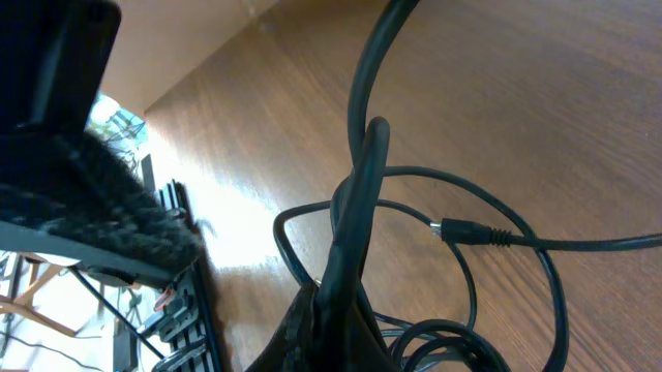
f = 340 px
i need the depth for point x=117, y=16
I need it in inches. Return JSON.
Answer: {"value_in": 4.9}
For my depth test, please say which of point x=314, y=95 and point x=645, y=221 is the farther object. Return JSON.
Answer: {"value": "point x=314, y=95"}
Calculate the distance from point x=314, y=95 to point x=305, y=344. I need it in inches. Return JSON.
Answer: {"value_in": 22.8}
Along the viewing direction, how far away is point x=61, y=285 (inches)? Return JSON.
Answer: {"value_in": 78.5}
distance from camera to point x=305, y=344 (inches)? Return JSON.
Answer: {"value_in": 2.5}
